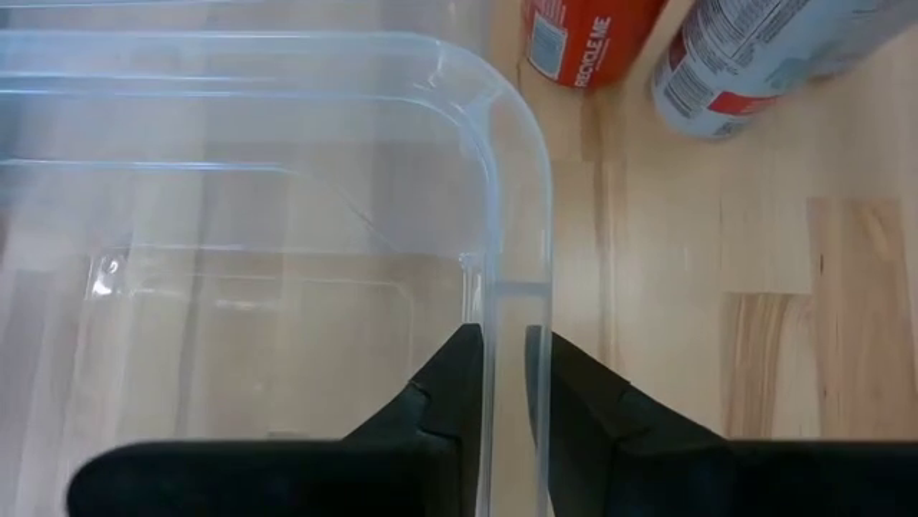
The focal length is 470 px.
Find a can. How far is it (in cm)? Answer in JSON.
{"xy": [588, 35], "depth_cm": 19.4}
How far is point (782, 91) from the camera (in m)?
0.183
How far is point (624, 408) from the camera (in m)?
0.066
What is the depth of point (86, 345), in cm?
24.5
